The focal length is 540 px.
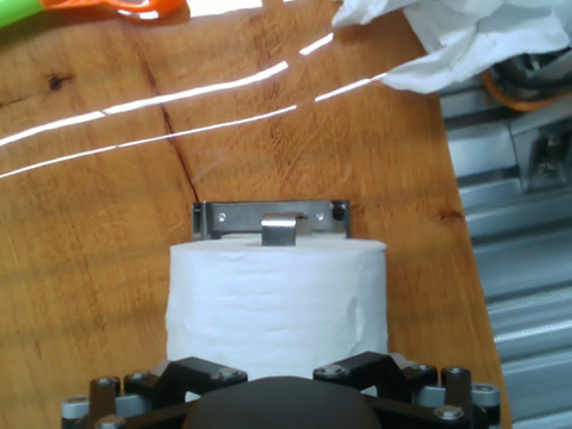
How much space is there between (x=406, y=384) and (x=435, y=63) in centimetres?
21.9

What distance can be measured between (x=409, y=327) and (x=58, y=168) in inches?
9.96

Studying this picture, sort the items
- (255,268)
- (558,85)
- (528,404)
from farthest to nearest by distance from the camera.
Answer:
(528,404) > (558,85) > (255,268)

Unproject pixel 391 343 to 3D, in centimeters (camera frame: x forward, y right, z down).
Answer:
(35.2, 6.9, 8.4)

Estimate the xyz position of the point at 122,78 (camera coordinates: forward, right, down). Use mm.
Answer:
(358, -109, -90)

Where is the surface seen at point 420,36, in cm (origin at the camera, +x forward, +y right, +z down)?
(34.2, 8.5, -11.3)

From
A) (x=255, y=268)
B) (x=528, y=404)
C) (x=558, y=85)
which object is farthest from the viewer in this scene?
(x=528, y=404)

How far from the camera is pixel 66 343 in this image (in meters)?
0.357

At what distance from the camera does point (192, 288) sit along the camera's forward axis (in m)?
0.254

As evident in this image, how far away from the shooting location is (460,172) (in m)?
0.353

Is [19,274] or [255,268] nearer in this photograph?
[255,268]

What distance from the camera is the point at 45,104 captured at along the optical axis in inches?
14.13

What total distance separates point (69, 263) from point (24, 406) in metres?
0.098

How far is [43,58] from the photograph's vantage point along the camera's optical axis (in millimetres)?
359

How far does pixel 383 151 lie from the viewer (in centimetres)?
35.3

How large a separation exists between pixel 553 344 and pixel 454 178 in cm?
12.6

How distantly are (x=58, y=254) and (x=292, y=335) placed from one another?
0.197 m

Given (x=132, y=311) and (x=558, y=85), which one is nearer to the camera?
(x=558, y=85)

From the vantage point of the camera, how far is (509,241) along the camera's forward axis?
35.2 cm

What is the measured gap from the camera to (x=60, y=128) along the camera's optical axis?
14.11 inches

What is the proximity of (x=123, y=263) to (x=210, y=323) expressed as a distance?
0.134 metres

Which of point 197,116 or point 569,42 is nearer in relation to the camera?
point 569,42

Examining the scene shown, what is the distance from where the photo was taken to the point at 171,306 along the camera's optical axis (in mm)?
277
